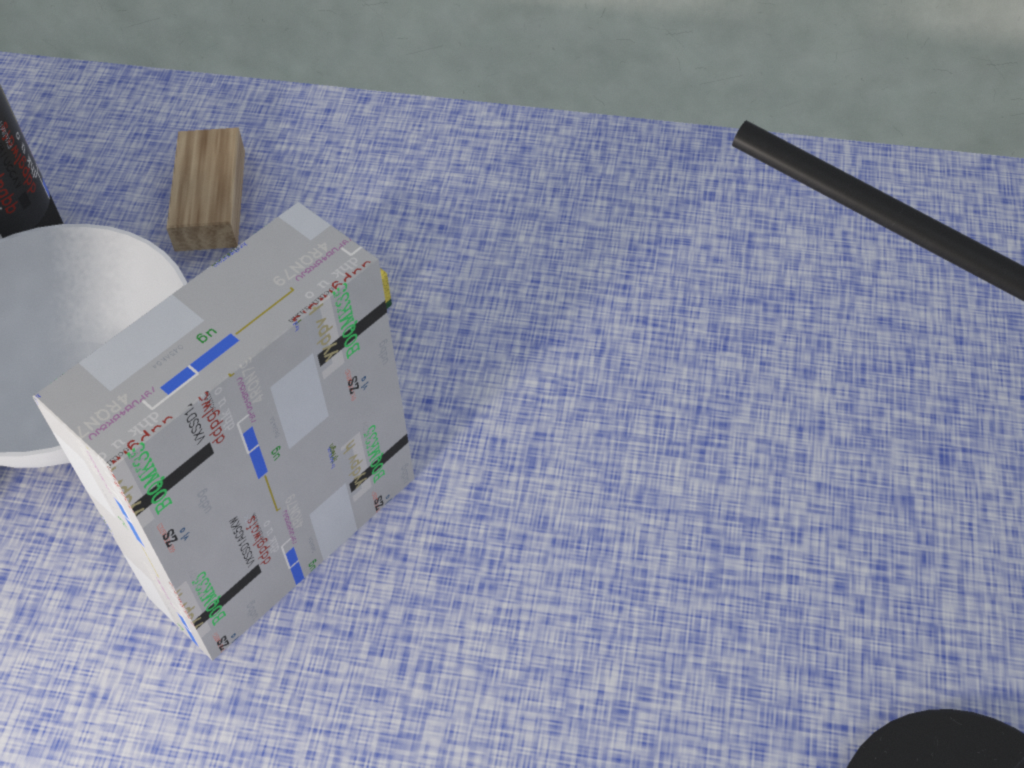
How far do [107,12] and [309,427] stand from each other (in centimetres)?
84.0

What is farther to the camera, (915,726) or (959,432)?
(959,432)

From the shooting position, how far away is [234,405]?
23.77 inches

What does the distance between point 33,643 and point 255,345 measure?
27.4cm

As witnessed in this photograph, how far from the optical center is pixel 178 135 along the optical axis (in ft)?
3.118

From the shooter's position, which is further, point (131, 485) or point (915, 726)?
point (915, 726)

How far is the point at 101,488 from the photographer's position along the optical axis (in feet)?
2.010

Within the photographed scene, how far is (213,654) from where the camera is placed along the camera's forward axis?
725 millimetres

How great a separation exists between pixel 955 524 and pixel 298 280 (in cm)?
42.9

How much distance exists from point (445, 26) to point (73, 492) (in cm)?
66.4

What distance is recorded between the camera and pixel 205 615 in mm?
694

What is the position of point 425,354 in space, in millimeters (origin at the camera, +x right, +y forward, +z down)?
(-59, 857, -20)

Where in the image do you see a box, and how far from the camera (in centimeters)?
(241,425), 61.8 centimeters

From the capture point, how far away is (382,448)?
2.437 feet

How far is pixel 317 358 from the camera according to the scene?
636 millimetres

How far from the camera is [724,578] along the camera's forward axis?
0.753 m

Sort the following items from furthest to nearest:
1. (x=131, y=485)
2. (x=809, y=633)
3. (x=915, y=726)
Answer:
(x=809, y=633), (x=915, y=726), (x=131, y=485)

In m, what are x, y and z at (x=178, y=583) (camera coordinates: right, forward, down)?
(-0.174, 0.654, 0.104)
